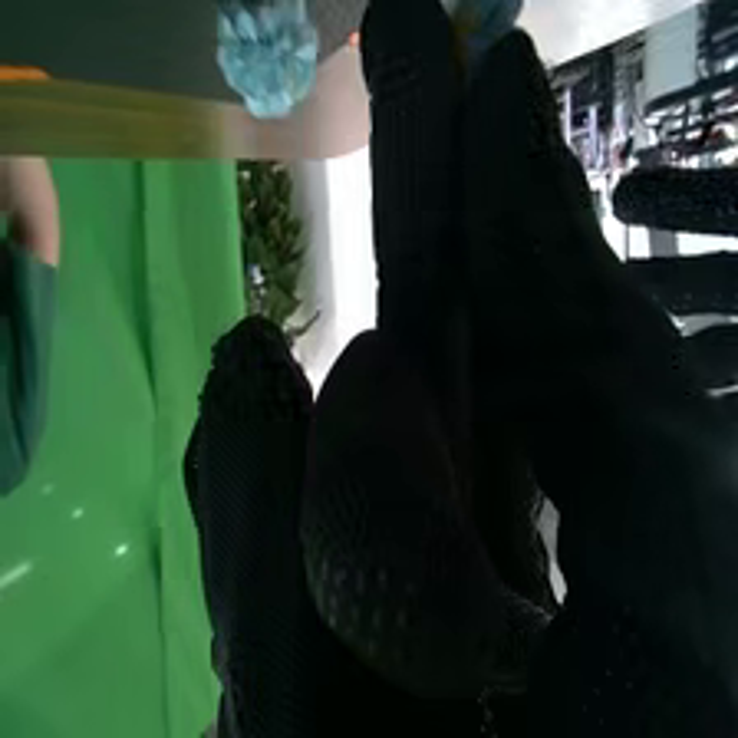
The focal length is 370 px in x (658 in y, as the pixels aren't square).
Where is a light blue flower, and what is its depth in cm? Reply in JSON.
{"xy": [268, 51], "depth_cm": 16.6}
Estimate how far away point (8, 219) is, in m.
0.630
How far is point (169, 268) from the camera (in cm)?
95.1
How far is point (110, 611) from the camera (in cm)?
88.0
